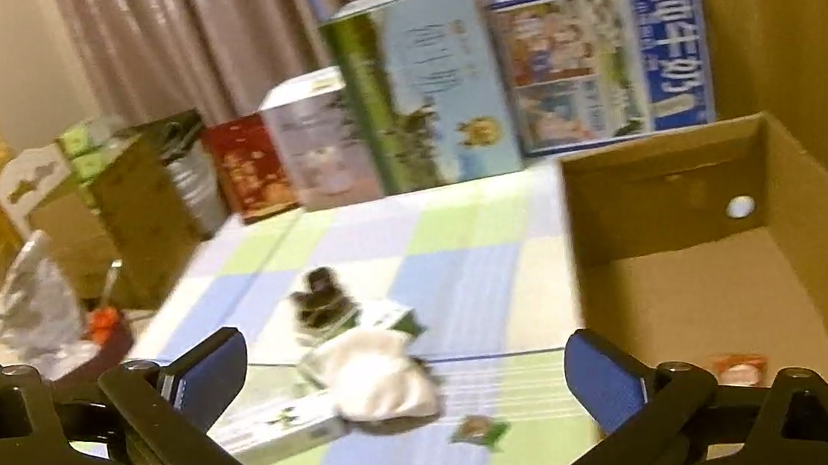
To centre the cardboard box at (603, 55) in the next shot, should the wrist yaw left or right?
Answer:
right
If the wrist turned the camera away from the cardboard box at (603, 55), would it be turning right or left?
Answer:
left
